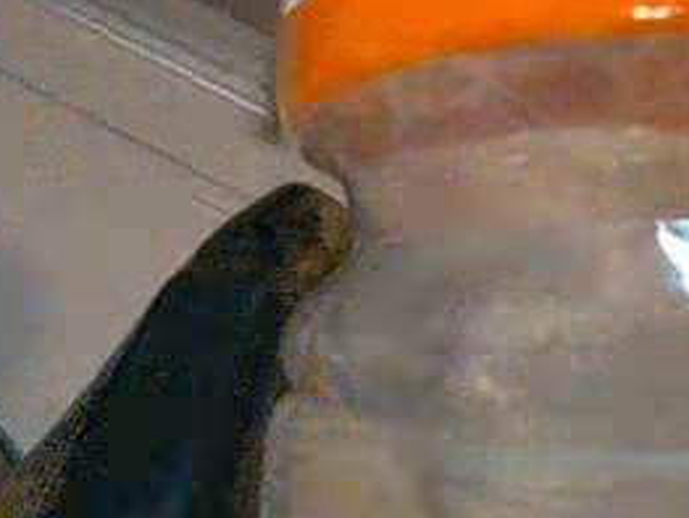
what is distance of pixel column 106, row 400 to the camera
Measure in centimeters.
7.0 cm.
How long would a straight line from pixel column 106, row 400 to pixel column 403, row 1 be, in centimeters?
3.0 cm.
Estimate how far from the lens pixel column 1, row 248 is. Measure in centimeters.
91.2 cm.
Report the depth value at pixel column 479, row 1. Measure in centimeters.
6.2 cm.
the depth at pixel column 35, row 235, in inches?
36.1 in.
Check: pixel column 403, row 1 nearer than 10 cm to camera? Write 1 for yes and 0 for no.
1
